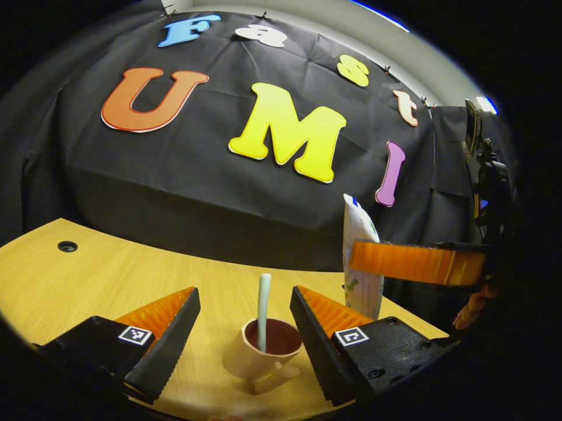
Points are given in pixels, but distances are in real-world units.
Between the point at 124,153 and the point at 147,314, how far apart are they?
47.7 cm

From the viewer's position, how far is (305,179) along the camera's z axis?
1.838 ft

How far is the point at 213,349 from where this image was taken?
20.0cm

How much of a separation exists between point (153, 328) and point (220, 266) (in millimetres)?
448

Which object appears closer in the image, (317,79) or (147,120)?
(147,120)

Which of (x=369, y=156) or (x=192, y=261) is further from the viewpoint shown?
(x=369, y=156)

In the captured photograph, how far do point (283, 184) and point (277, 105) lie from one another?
0.284m

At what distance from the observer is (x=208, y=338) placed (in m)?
0.221

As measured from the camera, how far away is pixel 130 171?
0.348 metres

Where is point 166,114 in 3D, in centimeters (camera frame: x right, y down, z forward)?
(-29.9, -30.4, 37.0)

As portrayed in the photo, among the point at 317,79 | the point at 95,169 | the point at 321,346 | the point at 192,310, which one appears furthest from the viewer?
the point at 317,79

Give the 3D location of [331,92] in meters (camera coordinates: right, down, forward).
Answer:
(0.212, -0.495, 0.544)

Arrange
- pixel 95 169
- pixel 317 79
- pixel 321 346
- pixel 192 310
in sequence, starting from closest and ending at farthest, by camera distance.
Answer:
1. pixel 321 346
2. pixel 192 310
3. pixel 95 169
4. pixel 317 79

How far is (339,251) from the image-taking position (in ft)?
2.284

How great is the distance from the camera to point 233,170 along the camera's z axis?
47.4 cm

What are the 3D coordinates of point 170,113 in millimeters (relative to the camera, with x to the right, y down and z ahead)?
(-288, -310, 375)

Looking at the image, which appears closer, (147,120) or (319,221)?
(147,120)

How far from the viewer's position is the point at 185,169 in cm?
41.8

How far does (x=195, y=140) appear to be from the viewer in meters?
0.419

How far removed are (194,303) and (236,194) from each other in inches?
15.57

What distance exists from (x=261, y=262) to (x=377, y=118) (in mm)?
817

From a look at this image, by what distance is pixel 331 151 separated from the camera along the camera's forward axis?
572mm

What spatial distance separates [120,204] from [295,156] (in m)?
0.529
